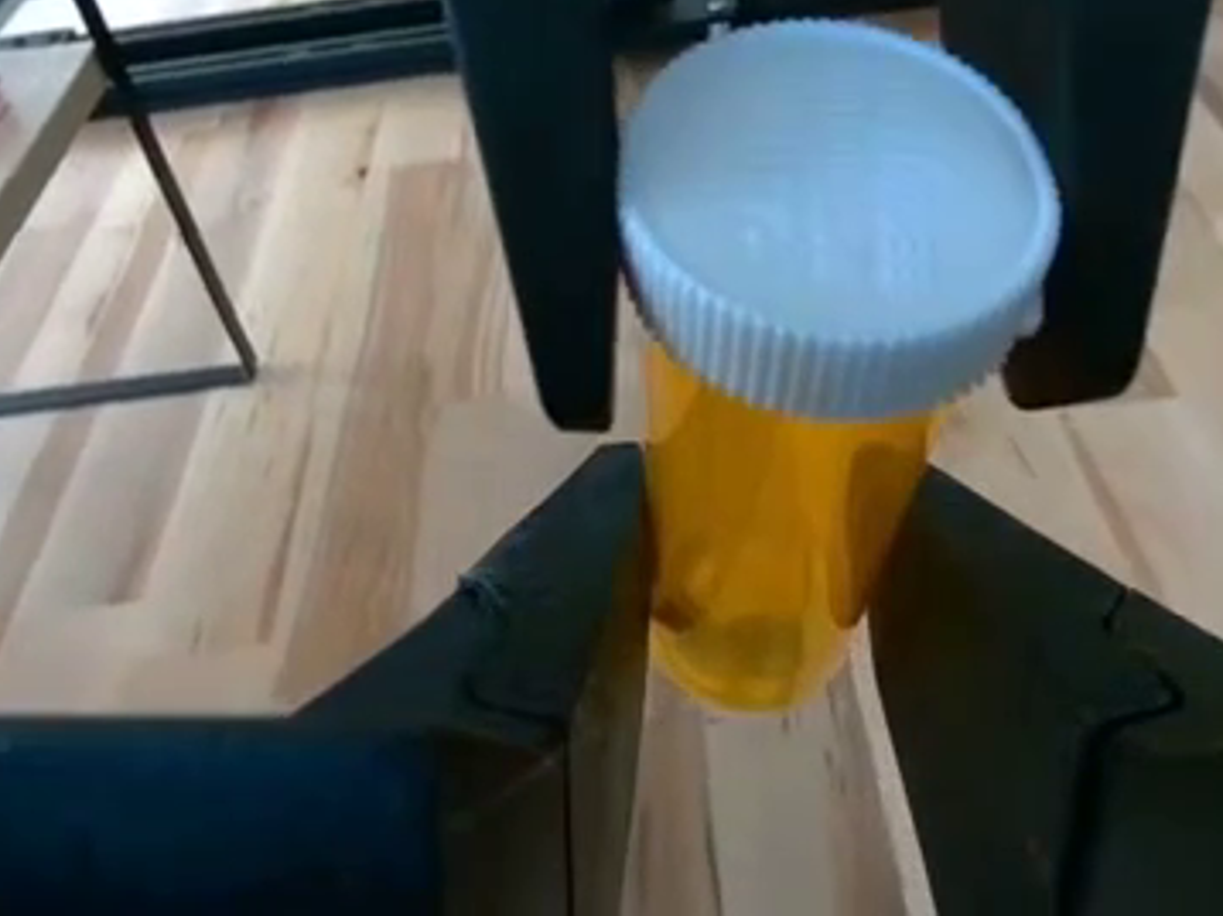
What distance is the white cap at <838, 179> from the camera at? [cm]
=> That's 6.8 cm.
the white cap at <838, 179>, width
[cm]
=> It measures about 2.6 cm.
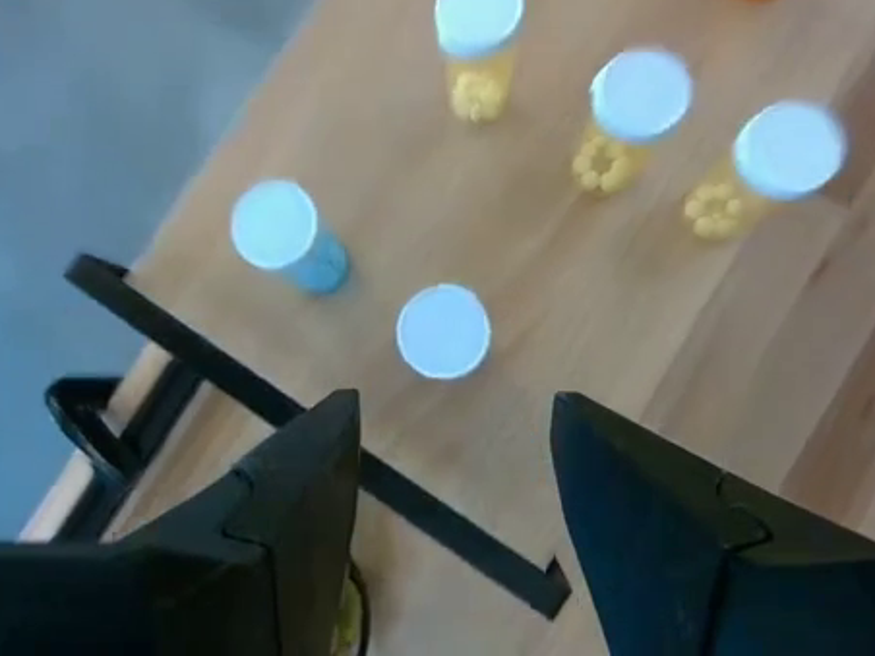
What distance is the pale yellow medicine bottle at <786, 161> from the camera at? [cm]
=> That's 17.1 cm.
the pale yellow medicine bottle at <786, 161>, width
[cm]
=> It measures about 2.2 cm.
